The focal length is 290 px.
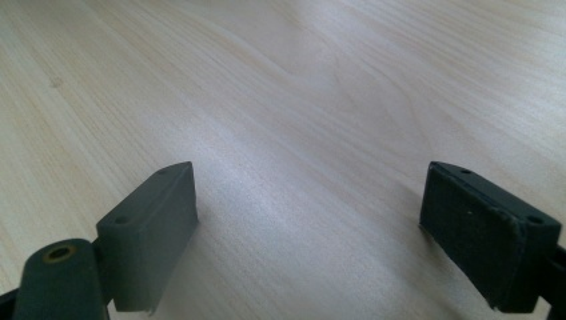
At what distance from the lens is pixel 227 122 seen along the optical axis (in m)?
0.123

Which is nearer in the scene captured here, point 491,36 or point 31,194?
point 31,194

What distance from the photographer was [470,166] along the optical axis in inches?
4.39

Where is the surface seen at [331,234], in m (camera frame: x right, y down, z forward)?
(0.017, 0.025, 0.099)

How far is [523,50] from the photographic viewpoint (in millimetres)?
142

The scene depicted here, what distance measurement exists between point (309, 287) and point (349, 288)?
0.013 m

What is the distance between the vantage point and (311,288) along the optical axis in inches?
3.57

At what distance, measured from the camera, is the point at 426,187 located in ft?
0.278

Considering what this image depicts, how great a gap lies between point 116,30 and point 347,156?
0.456 ft

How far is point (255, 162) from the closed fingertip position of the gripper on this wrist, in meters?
0.020

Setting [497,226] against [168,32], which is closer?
[497,226]

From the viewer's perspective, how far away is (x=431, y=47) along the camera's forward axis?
0.473 feet

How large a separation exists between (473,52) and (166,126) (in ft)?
0.491

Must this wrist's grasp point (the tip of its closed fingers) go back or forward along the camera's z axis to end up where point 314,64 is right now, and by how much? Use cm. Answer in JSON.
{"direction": "forward", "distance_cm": 2.7}

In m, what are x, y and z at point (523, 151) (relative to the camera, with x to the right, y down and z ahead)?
(0.096, -0.003, 0.114)

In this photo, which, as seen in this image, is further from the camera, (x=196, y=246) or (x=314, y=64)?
(x=314, y=64)

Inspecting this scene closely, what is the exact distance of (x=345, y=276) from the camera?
0.092 meters

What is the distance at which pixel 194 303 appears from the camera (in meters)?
0.089

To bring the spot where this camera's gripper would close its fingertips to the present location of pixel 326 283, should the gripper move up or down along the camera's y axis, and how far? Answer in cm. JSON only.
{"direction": "down", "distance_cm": 3.3}

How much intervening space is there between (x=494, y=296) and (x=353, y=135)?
0.234 feet

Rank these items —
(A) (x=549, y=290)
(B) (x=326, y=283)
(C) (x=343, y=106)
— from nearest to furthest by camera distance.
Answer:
(A) (x=549, y=290) → (B) (x=326, y=283) → (C) (x=343, y=106)

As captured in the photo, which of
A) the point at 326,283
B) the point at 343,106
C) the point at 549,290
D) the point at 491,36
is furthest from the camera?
the point at 491,36

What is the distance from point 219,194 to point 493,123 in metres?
0.116

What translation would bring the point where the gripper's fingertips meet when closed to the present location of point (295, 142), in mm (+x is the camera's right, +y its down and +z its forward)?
(-4, -14, 5)

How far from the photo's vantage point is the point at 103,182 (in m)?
0.110

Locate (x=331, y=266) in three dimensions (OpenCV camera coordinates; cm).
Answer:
(1.6, 3.5, 9.4)

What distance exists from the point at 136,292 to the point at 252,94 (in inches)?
3.63
